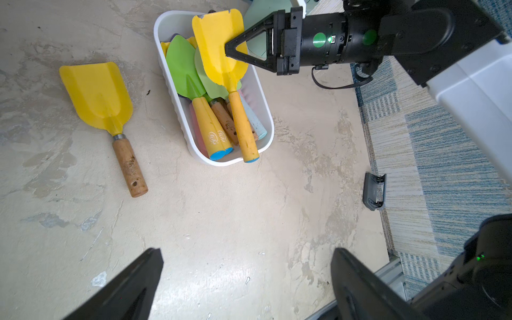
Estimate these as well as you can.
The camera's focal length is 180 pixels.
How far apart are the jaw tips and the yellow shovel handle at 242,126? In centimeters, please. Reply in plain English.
The yellow shovel handle at 242,126 sits 18.7 cm from the gripper's fingertips.
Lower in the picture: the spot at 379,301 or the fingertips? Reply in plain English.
In the picture, the spot at 379,301 appears lower than the fingertips.
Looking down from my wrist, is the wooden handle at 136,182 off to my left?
yep
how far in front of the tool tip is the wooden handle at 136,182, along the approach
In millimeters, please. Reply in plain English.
The along-axis distance from the fingertips to the wooden handle at 136,182 works out to 141 mm.
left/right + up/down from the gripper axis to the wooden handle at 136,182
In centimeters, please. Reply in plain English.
To center the wooden handle at 136,182 on the tool axis, the gripper moves 15.2 cm left and 5.4 cm down.
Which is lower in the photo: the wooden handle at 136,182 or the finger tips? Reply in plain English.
The finger tips are lower in the photo.
